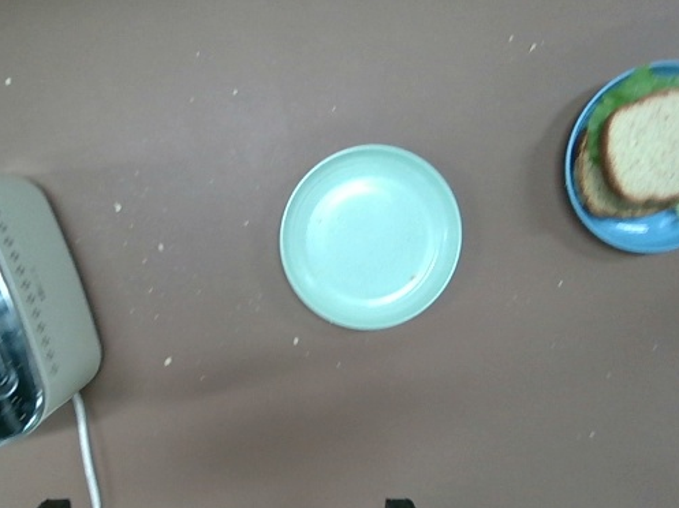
To place the blue plate @ x=370, y=226 at the sandwich, which direction across the image would it travel, left or right?
(A) left
(B) right
B
The blue plate @ x=370, y=226 stays where it is. Does the slice need to move up or down in the image to get there?
(A) down
(B) up
A
I'm trying to figure out the layout here. Is the blue plate @ x=370, y=226 on the left or the right of the slice in the photo?
(A) right
(B) left
B
Would the gripper, opening to 30cm, be too small for the blue plate @ x=370, y=226?
(A) No
(B) Yes
A
